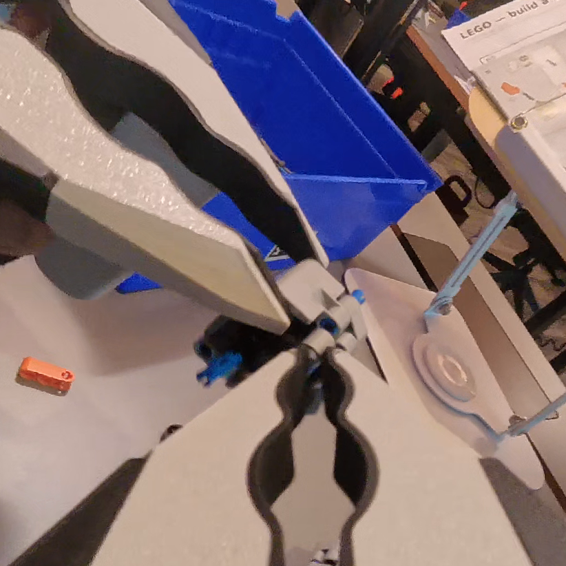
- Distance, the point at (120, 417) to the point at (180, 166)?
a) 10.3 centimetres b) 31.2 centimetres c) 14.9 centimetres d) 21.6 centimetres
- c
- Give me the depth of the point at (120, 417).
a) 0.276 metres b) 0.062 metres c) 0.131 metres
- a
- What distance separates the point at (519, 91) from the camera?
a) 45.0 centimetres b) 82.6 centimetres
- a
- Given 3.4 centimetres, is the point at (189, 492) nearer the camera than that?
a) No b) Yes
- a
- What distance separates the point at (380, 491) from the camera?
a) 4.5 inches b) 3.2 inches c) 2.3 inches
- b
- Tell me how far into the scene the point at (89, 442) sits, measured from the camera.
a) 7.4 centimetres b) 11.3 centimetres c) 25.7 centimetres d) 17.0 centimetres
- c
